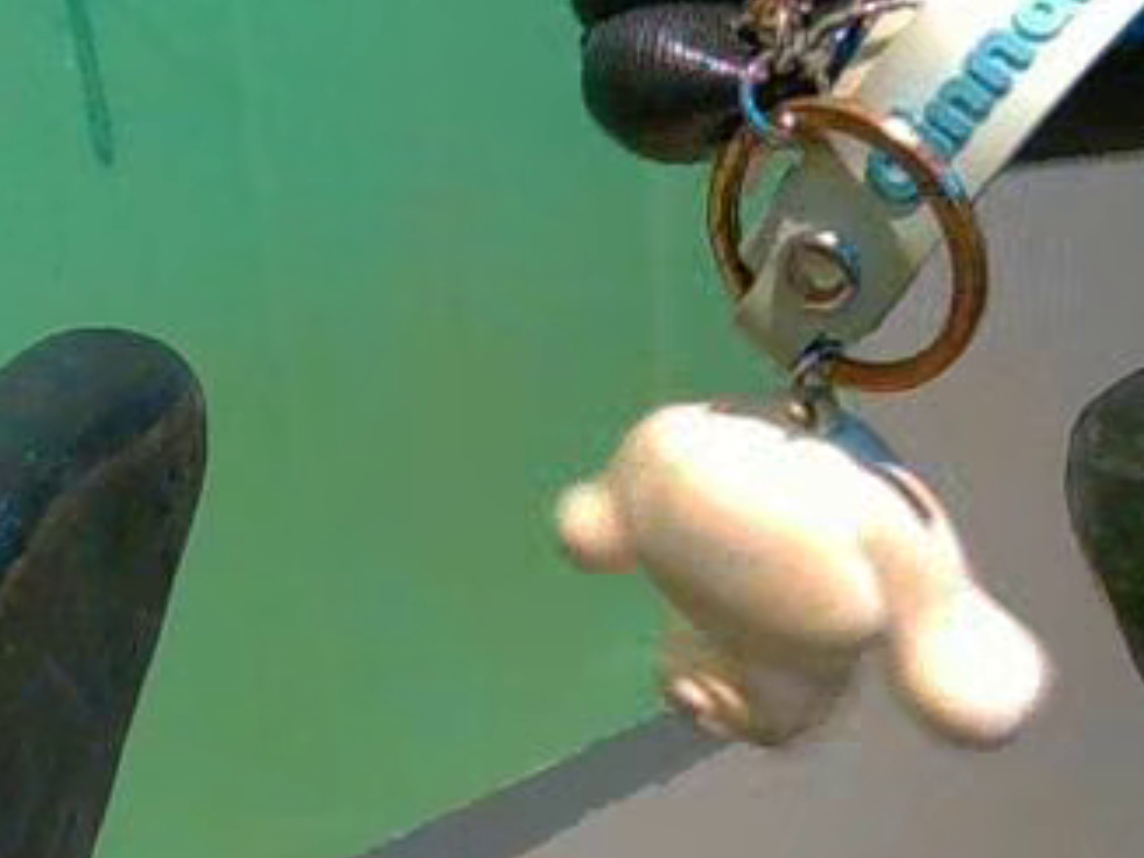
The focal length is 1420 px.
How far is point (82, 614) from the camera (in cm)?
7.8
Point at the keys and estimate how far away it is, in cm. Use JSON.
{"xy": [820, 509], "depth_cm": 13.1}
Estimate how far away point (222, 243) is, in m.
0.377
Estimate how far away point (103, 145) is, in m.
0.352
